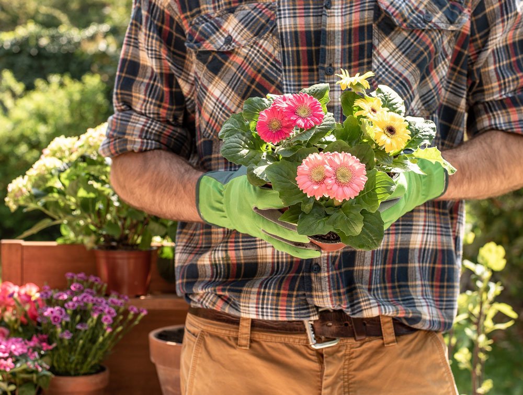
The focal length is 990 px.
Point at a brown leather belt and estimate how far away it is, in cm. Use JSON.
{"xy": [317, 326], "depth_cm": 146.6}
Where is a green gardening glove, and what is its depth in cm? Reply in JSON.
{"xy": [249, 212], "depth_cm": 139.6}
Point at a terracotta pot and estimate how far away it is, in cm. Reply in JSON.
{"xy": [125, 270], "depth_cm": 195.0}
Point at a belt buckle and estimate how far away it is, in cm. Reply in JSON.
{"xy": [313, 337], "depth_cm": 146.2}
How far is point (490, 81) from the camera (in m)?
1.554
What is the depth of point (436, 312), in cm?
151.8
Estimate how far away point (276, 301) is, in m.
1.463
